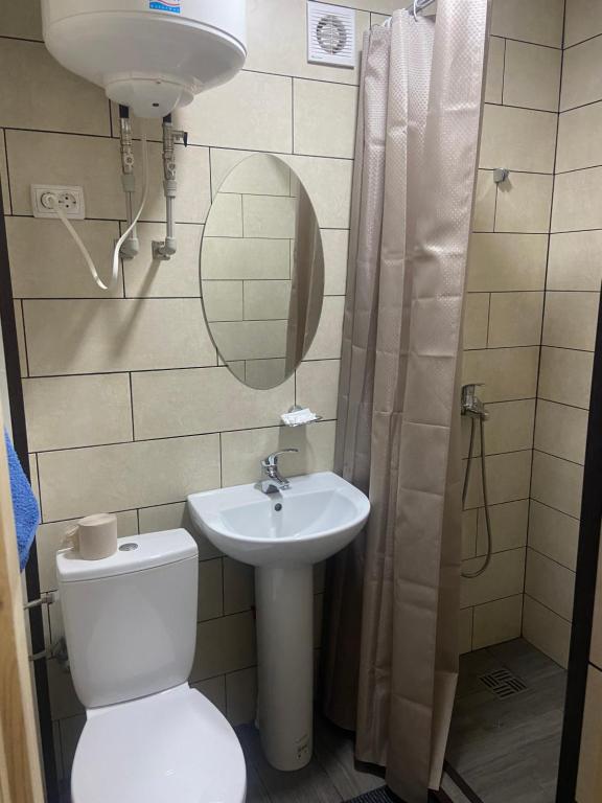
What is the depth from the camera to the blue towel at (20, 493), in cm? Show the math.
Edges: (6, 433), (22, 571)
Physical size parallel to the image plane ≈ 21.0 cm
Size in pixels = √((22 - 6)² + (571 - 433)²) = 139 px
Focal length ≈ 600 px
Depth = focal length · physical size / size in pixels = 600 · 21.0 / 139 = 90.6 cm
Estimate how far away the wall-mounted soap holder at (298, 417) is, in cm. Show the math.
Edges: (281, 423), (320, 416)
Physical size parallel to the image plane ≈ 13.0 cm
Size in pixels = √((320 - 281)² + (423 - 416)²) = 40 px
Depth = focal length · physical size / size in pixels = 600 · 13.0 / 40 = 195.0 cm
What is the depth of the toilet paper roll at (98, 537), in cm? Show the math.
Edges: (96, 514), (96, 560)
Physical size parallel to the image plane ≈ 12.1 cm
Size in pixels = 560 - 514 = 46 px
Depth = focal length · physical size / size in pixels = 600 · 12.1 / 46 = 157.8 cm
